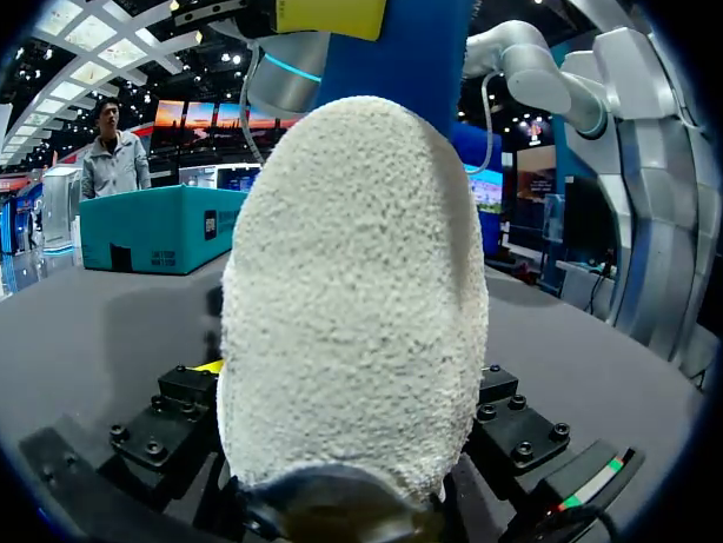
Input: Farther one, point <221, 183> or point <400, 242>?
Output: Point <221, 183>
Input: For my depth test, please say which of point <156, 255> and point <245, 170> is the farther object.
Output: Point <245, 170>
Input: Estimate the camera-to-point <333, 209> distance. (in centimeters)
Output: 5.3 cm
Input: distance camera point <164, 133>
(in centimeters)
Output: 363.3 cm
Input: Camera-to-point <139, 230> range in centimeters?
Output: 28.1 cm
